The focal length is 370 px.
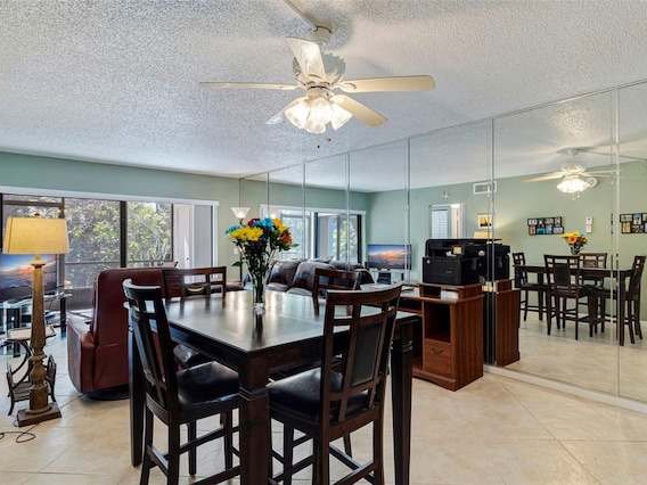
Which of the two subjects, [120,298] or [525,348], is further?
[525,348]

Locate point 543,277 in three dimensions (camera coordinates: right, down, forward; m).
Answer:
(2.16, 0.34, 3.58)

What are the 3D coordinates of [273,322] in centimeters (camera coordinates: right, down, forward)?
(-23, 38, 179)

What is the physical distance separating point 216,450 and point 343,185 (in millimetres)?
4459

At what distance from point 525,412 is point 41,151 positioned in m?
6.30

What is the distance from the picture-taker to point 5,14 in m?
2.04

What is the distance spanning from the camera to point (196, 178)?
6880 millimetres

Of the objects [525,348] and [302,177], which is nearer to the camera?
[525,348]

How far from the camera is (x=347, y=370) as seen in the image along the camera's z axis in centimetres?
146

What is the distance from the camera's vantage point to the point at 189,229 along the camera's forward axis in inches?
287

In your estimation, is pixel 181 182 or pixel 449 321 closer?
pixel 449 321

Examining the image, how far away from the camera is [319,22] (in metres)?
2.02

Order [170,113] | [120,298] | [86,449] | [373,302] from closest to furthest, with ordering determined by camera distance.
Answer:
[373,302], [86,449], [120,298], [170,113]

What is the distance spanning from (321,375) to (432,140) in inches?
140

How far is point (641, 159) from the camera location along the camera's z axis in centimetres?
303

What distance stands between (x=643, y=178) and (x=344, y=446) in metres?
3.15

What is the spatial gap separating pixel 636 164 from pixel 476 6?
2.21 meters

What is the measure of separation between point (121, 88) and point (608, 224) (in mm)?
4142

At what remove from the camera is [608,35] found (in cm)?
214

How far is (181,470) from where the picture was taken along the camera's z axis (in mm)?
2150

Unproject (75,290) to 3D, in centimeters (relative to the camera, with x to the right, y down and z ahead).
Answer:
(-401, 78, 623)

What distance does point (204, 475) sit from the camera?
6.90 ft

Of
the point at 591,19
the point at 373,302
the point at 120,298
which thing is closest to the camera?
the point at 373,302
